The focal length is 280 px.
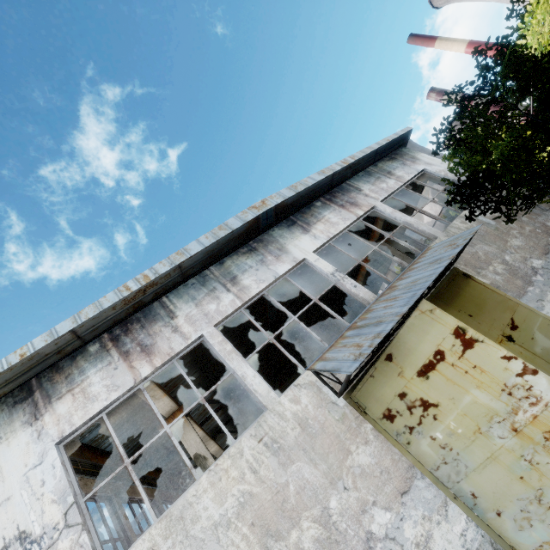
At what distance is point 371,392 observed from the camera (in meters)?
5.98

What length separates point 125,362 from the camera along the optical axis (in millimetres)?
6984

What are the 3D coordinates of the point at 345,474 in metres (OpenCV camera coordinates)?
(1.39, 3.92, 5.40)

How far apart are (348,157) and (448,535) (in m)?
12.2

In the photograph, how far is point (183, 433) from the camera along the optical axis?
28.8 feet

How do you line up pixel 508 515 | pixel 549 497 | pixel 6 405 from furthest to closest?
1. pixel 6 405
2. pixel 508 515
3. pixel 549 497

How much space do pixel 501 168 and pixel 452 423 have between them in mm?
8369

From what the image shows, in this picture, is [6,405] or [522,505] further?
[6,405]

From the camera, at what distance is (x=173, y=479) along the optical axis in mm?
16375

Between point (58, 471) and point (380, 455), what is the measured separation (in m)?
6.50

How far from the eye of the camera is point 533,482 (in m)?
4.46

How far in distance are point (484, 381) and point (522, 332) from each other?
3850 mm

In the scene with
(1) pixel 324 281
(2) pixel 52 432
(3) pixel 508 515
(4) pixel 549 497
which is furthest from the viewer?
(1) pixel 324 281

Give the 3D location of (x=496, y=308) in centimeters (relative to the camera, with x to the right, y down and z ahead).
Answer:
(623, 96, 774)

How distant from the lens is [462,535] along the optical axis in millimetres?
4805

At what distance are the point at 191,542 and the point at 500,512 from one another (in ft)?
17.7

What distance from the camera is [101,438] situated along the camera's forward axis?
10109 millimetres

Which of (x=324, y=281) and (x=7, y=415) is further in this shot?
(x=324, y=281)

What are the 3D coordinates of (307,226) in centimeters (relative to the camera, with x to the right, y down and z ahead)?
(120, -181, 1027)

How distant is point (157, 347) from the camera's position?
285 inches

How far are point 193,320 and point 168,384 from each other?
5293mm

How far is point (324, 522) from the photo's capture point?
16.2 ft

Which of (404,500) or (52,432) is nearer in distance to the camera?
(404,500)
